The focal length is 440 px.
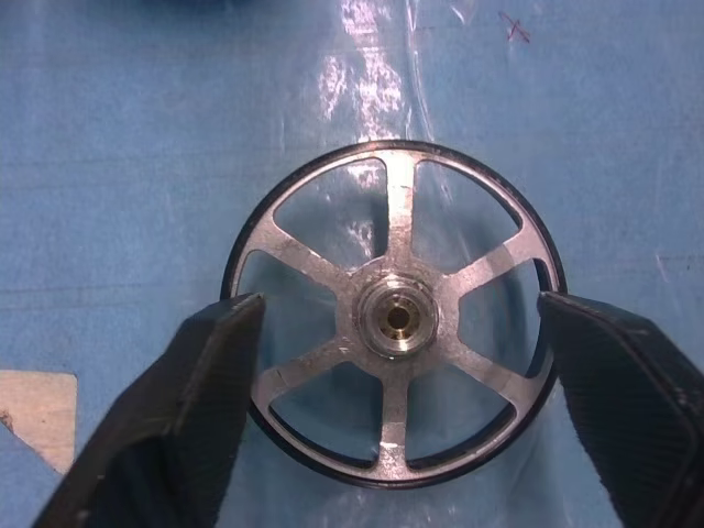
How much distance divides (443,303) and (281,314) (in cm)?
5.2

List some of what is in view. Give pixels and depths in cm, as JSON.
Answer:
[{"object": "spoked rotor", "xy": [393, 328], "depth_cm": 9.9}]

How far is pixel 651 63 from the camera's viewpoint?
0.143 meters

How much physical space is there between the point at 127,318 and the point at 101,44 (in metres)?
0.094

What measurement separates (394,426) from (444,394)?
23mm

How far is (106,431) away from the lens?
61mm

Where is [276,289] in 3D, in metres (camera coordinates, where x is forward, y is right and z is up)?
(0.132, -0.023, -0.008)

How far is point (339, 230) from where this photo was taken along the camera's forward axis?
134mm

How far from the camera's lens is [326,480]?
12.2 cm

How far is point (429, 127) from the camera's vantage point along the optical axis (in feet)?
0.459

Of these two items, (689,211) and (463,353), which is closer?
(463,353)

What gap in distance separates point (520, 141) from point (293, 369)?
0.329 feet

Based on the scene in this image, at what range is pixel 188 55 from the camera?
0.145m

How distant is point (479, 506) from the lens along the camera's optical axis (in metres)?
0.123

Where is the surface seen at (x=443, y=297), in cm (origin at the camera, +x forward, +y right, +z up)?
(10.0, 2.1, -0.7)

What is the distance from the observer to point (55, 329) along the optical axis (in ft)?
0.438

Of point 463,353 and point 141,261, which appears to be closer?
point 463,353

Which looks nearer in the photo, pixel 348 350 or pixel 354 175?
pixel 348 350
